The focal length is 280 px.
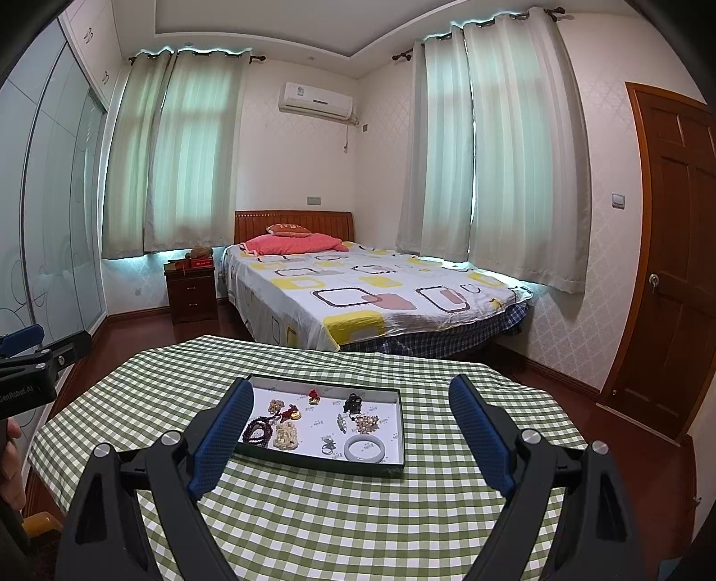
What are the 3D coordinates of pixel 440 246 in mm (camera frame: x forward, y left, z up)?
(2058, -637, 342)

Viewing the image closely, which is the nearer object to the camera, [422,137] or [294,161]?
[422,137]

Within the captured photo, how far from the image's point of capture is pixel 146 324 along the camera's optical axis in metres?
1.947

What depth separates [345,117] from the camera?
2.768 metres

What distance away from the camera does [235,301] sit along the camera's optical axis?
1.905m

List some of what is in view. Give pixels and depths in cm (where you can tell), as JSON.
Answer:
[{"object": "black pendant", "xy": [354, 402], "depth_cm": 52.7}, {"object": "dark bead string", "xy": [257, 431]}, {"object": "shallow dark-rimmed tray", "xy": [397, 431]}, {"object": "silver ring", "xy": [328, 445]}, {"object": "pale bangle", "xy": [365, 449]}, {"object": "table", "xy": [358, 516], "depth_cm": 27.8}]

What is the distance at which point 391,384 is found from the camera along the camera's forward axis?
0.609 m

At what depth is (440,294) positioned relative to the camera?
4.209 feet

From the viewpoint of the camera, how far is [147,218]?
1855mm

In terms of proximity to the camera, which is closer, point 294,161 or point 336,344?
point 336,344

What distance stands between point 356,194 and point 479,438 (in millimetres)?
3252

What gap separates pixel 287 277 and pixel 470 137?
166.4 centimetres

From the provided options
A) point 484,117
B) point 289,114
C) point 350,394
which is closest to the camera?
point 350,394

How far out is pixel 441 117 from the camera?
1.849 metres

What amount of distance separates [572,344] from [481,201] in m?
1.136

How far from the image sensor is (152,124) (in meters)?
1.633

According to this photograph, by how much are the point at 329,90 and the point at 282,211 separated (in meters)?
1.616

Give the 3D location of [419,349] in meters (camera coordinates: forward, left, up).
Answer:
(1.041, -0.241, -0.228)
